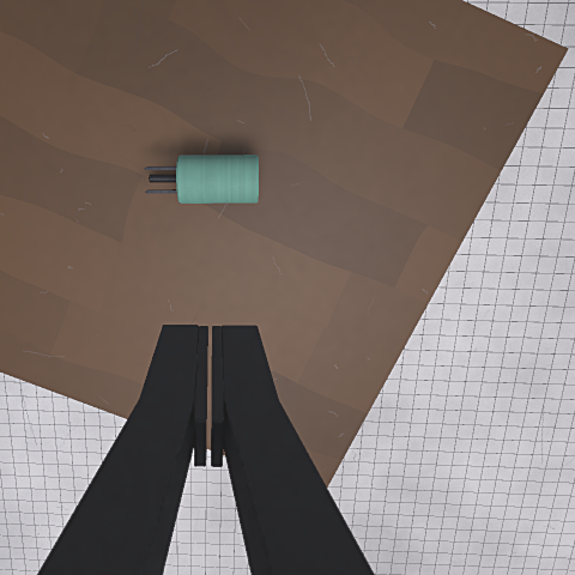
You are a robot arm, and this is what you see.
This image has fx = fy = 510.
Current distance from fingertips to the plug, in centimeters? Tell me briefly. Approximately 16.6 cm.
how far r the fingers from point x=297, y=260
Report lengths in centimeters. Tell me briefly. 20.3 cm from the fingertips.
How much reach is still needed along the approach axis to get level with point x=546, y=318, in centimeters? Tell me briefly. Approx. 17.4 cm.
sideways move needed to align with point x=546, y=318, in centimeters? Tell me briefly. It's 21.1 cm right.
